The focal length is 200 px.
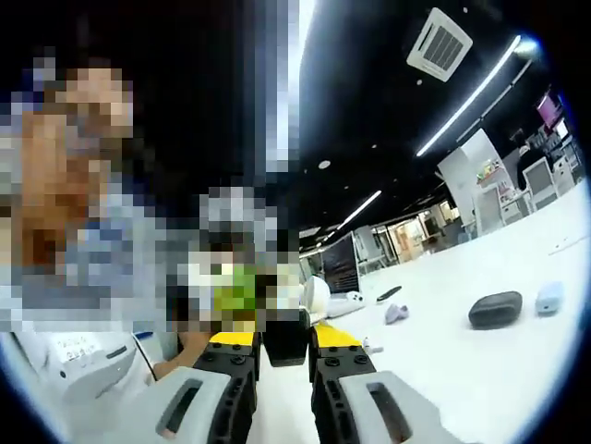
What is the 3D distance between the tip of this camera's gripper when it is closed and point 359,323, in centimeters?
38.6

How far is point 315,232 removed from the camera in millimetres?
5291

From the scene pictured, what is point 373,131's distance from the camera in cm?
253.1

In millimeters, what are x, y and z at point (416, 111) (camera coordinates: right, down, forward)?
(2010, -1907, 2088)

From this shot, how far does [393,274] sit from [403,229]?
4.634 m

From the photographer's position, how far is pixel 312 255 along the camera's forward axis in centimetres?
523.7

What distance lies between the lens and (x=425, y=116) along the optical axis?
2171 mm

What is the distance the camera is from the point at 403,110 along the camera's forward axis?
208.1 cm

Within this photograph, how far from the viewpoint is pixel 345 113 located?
2117mm

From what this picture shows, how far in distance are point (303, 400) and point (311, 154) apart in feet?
10.055

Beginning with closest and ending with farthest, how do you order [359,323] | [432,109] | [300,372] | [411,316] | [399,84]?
[300,372] < [411,316] < [359,323] < [399,84] < [432,109]

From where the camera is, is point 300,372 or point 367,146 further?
point 367,146

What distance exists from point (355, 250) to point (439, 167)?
206.50 inches

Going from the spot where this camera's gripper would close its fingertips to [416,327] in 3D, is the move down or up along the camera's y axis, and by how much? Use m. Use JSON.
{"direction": "down", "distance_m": 0.109}

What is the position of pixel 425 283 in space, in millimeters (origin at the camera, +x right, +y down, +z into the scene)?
(444, 160, 502)

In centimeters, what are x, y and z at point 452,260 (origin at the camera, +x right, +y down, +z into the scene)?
(67.0, 10.7, 57.6)

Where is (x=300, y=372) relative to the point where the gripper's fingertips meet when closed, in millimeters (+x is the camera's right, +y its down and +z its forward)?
(10, 178, 141)

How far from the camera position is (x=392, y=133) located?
2591 mm

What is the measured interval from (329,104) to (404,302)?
91.55 inches

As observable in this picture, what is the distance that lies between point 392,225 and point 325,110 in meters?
3.980

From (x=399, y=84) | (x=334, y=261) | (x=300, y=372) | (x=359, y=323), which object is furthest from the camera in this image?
(x=399, y=84)

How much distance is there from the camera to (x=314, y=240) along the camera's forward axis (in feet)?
17.033

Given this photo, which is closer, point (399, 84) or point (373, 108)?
point (399, 84)

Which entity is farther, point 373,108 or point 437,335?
point 373,108

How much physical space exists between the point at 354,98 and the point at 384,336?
8.303ft

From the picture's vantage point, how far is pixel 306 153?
280.8 centimetres
